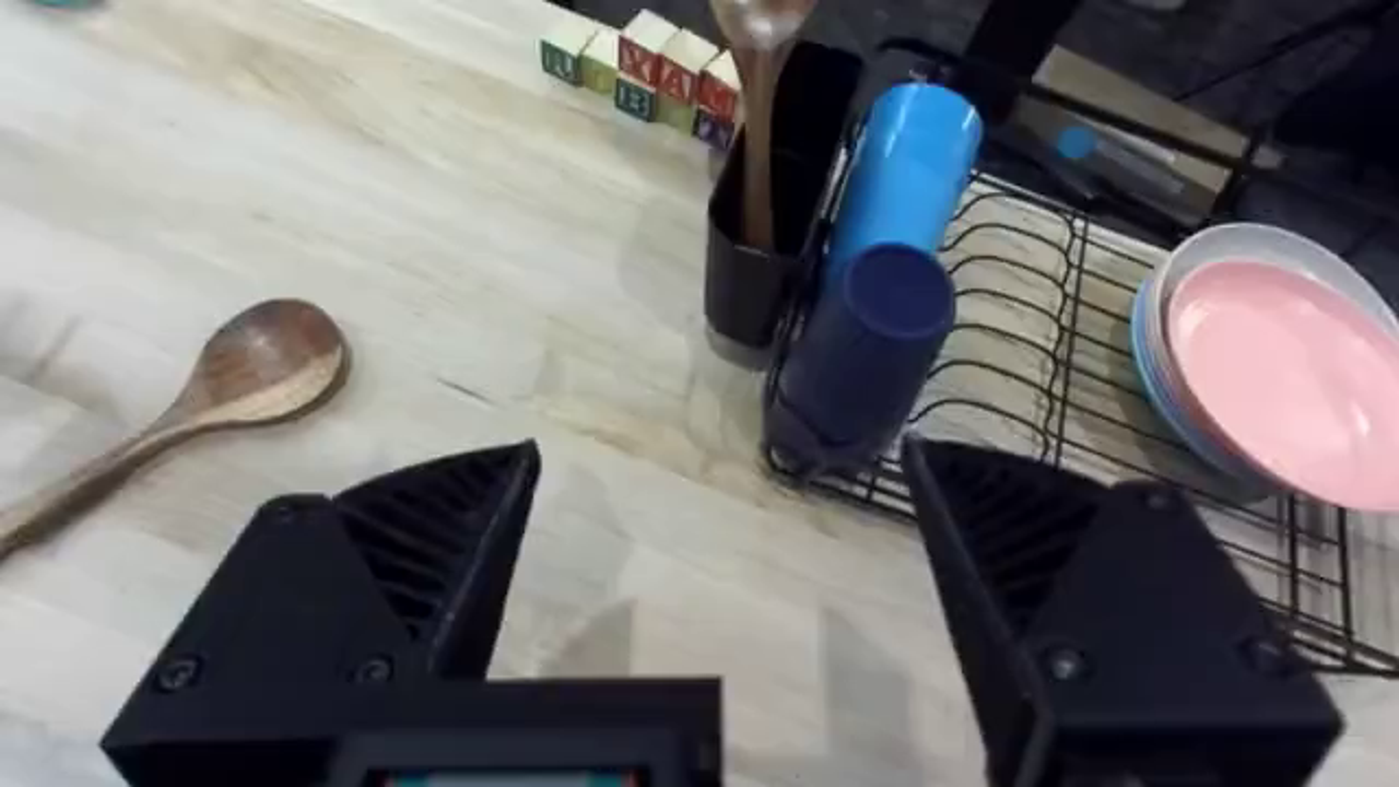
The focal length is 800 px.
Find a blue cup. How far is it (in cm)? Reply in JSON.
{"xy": [921, 141], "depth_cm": 48.5}
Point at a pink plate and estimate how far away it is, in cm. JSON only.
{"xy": [1284, 353], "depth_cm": 51.3}
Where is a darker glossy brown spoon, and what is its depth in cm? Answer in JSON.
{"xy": [274, 359], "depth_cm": 44.4}
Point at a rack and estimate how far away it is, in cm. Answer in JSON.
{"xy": [1032, 392], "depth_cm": 52.9}
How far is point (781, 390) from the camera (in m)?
0.425
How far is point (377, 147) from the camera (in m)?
0.529
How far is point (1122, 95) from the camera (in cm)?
176.9
